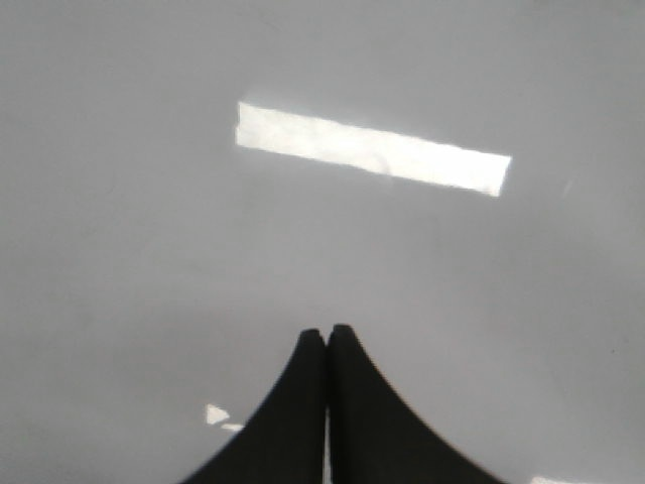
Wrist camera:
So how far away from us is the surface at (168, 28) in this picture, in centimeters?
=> Roughly 23.1cm.
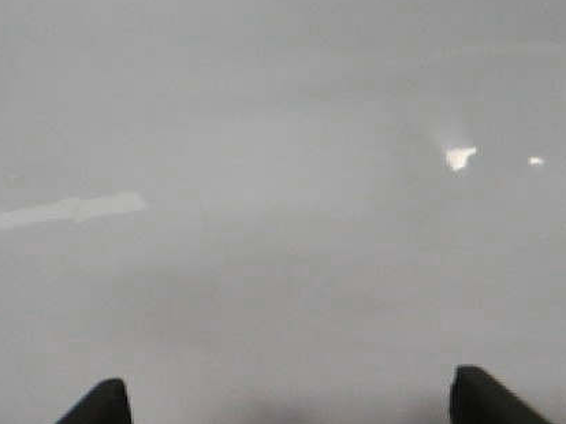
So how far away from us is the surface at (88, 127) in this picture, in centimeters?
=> Roughly 18.6cm.
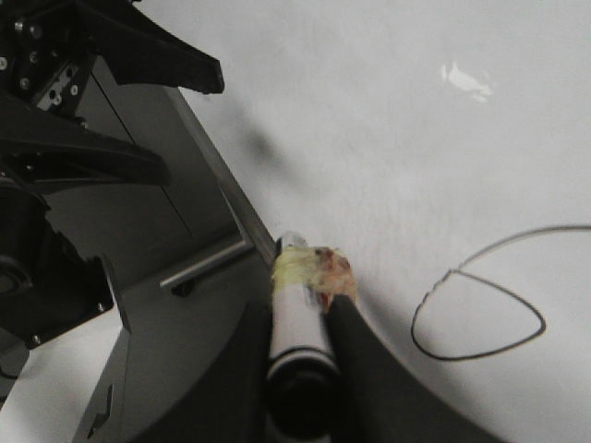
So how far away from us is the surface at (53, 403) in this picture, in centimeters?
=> Roughly 48.1cm.
